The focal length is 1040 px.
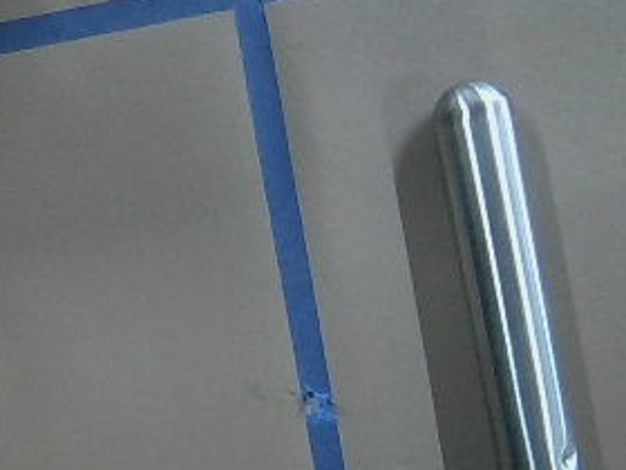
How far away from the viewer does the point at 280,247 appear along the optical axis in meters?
0.34

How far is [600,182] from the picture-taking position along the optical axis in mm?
348

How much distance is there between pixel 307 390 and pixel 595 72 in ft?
0.44

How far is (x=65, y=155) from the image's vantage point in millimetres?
330

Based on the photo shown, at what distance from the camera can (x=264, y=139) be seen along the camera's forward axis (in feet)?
1.10

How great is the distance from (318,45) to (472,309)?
0.315 feet

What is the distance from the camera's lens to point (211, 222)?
334mm

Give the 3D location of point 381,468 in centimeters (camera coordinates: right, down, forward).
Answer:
(2.2, 7.6, 33.8)

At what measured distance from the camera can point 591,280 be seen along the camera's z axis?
0.35m

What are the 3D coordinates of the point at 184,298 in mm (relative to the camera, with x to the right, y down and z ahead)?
(-41, 20, 333)

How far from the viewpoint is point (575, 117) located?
0.35 m

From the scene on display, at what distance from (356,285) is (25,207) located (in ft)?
0.36

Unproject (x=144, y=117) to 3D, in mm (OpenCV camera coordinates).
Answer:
(-54, -38, 333)

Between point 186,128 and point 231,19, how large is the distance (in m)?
0.04

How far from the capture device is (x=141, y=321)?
1.086 ft

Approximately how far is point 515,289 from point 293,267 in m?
0.07

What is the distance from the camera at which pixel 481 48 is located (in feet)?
1.13

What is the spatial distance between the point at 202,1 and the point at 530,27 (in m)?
0.10
